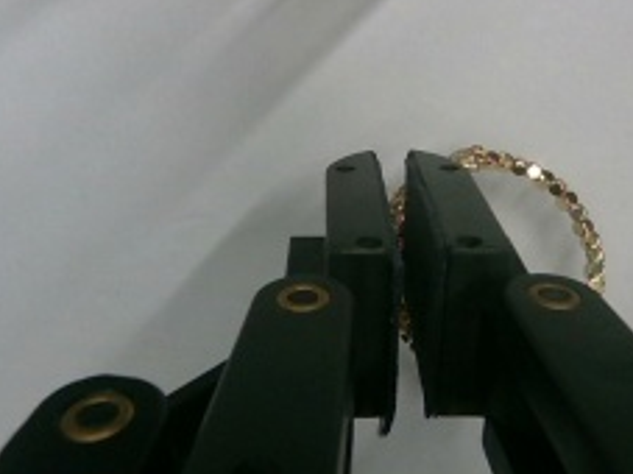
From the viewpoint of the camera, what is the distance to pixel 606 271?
12.1 centimetres

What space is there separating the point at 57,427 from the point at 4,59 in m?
0.092

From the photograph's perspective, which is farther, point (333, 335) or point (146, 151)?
point (146, 151)

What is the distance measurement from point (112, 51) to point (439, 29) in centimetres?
6.9

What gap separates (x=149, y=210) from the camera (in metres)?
0.121

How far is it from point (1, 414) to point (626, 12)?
0.501 ft

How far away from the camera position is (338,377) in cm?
6.5

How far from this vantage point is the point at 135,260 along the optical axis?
0.390 feet

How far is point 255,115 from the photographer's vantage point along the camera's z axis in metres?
0.125

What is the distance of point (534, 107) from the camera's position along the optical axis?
12.7 cm

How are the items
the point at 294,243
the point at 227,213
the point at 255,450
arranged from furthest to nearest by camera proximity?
the point at 227,213
the point at 294,243
the point at 255,450

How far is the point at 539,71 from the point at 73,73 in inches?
3.84

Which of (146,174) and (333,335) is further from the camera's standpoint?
(146,174)

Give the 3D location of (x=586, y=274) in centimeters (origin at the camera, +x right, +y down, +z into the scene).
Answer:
(5.5, 0.8, 12.0)

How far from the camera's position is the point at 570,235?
120 millimetres

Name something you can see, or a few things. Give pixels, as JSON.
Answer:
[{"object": "gold bracelet", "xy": [559, 190]}]

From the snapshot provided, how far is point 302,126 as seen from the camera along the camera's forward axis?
12.5 cm

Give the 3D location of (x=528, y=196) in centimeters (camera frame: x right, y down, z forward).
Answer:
(4.2, -0.8, 11.9)
